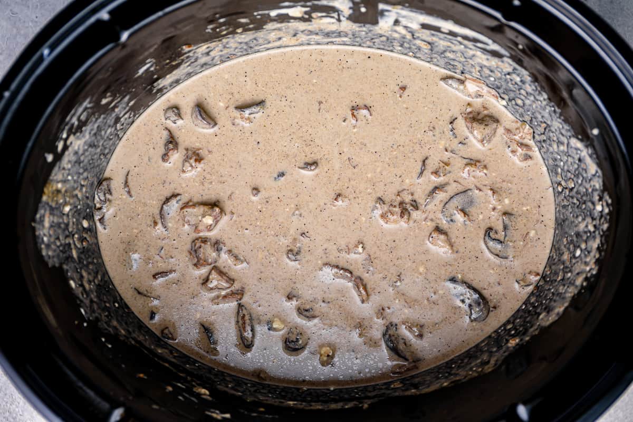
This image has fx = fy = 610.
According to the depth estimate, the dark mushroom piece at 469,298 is thirty-three centimetres from the camera.
